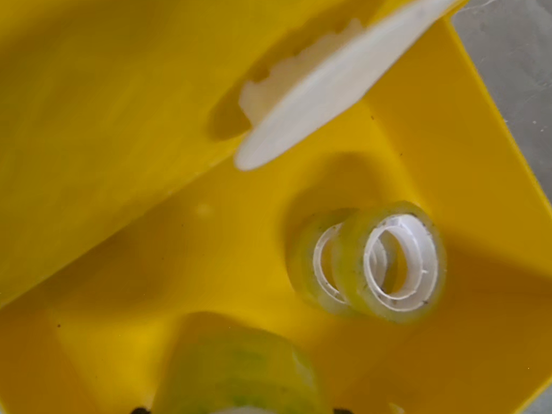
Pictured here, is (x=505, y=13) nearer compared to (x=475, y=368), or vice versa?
(x=475, y=368)

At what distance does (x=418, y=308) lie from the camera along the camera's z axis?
15.8 cm

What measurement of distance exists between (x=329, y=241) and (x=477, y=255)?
77 millimetres

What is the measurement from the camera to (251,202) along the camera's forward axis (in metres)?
0.179

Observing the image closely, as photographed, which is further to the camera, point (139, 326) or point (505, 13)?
point (505, 13)

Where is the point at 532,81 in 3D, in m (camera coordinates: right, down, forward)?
(0.220, -0.101, 0.348)

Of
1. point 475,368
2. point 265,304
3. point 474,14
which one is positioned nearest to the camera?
point 475,368

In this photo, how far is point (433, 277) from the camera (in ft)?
0.535

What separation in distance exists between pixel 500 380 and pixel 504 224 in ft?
0.207

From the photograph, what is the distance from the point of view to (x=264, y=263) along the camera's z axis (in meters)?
0.177

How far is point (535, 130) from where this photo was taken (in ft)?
1.115

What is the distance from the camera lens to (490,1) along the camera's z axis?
13.74 inches

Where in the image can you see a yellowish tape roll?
[236, 371]

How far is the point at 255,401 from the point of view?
6.4 cm

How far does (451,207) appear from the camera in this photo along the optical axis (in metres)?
0.190

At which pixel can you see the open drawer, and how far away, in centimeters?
(469, 193), 17.6 centimeters

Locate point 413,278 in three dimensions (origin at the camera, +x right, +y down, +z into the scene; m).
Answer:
(0.061, 0.031, 0.169)

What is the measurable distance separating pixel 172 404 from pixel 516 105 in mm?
371
